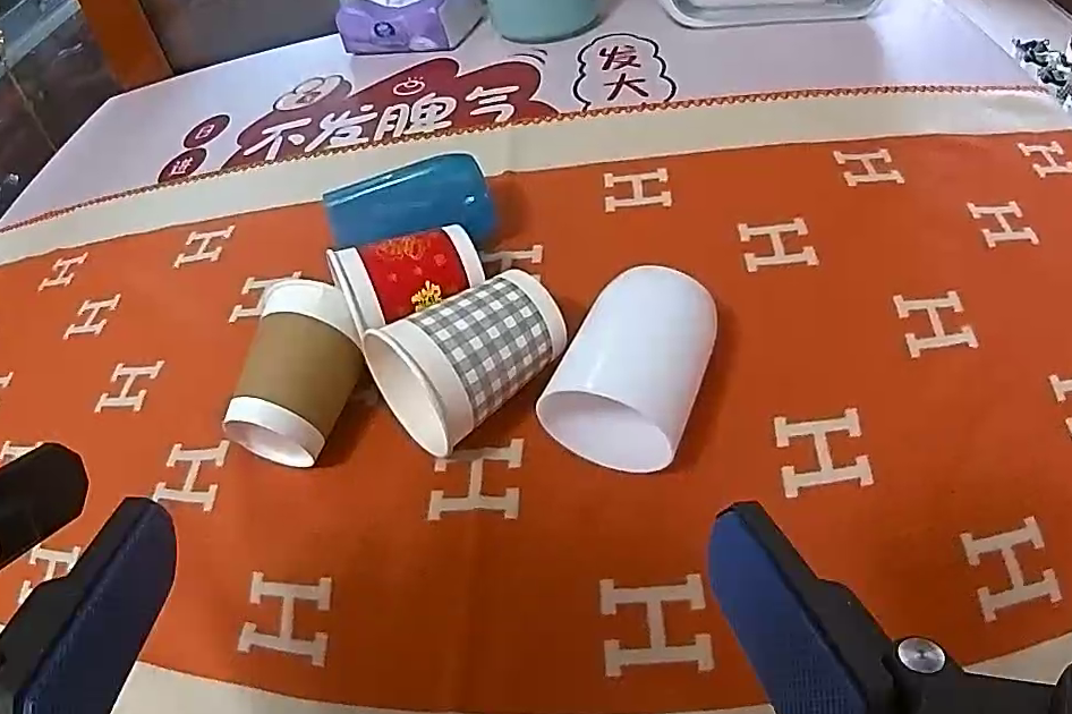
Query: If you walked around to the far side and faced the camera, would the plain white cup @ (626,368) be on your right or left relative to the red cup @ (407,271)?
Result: Left
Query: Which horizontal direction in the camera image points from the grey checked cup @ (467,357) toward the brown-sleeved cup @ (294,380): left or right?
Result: Left
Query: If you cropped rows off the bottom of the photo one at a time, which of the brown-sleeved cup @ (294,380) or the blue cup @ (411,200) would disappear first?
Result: The brown-sleeved cup
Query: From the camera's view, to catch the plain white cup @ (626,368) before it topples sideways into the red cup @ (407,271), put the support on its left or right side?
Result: Left
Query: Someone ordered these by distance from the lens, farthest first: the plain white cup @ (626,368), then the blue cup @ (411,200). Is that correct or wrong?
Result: Wrong
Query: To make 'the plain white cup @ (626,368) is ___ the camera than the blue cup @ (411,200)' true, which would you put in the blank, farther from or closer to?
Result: Closer to
